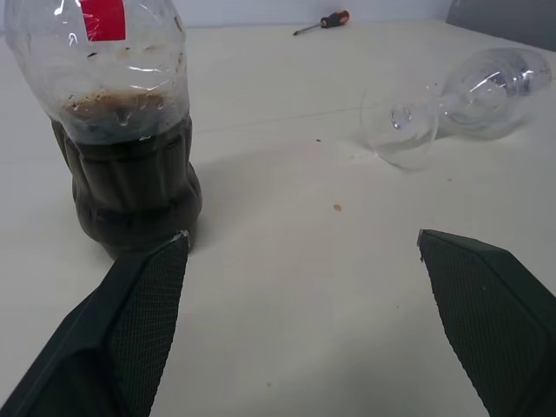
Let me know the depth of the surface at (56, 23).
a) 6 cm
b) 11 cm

b) 11 cm

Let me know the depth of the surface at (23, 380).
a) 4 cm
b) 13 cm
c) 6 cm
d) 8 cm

c) 6 cm

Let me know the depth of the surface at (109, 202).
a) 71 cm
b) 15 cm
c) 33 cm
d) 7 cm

b) 15 cm

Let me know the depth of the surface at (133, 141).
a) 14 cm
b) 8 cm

a) 14 cm

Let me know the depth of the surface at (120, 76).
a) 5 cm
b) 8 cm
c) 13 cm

c) 13 cm

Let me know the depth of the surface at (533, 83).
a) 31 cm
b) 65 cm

a) 31 cm

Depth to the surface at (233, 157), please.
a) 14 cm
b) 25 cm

b) 25 cm

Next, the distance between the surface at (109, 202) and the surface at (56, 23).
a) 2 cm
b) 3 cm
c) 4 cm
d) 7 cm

d) 7 cm

